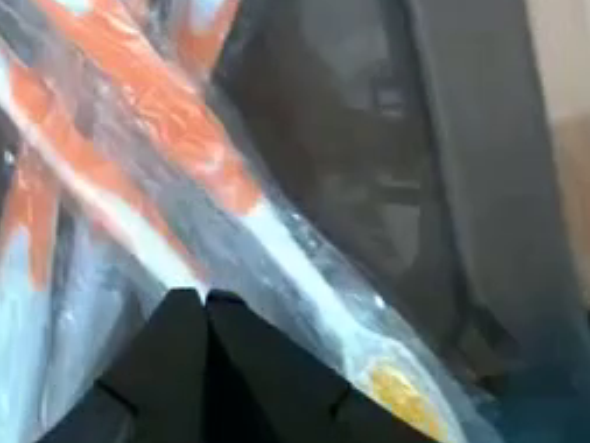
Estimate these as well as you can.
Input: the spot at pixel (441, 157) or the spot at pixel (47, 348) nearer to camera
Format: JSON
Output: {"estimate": "spot at pixel (47, 348)"}
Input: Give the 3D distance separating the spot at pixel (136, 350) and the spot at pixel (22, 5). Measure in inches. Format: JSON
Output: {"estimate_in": 3.5}
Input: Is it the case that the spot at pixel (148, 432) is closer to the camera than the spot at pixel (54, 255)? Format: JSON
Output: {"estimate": true}
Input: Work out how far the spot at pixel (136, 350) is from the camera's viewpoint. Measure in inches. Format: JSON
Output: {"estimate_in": 3.2}
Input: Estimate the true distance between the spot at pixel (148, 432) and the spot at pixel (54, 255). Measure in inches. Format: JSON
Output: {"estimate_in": 3.5}
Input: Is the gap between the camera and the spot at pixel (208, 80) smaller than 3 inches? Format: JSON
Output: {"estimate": false}
